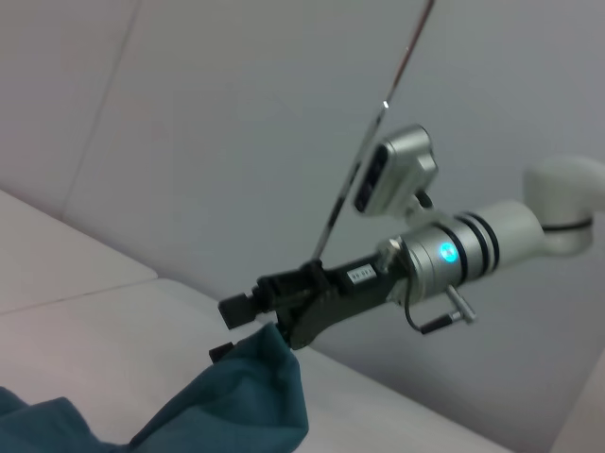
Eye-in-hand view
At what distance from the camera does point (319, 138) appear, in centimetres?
I'd say 73.5 cm.
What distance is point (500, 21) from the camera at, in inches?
Its depth is about 26.0 in.
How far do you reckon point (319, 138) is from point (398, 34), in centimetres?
About 15.5 cm.
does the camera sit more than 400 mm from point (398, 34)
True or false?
True.
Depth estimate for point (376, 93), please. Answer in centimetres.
Approximately 70.7 cm.
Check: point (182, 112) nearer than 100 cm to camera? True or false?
True.
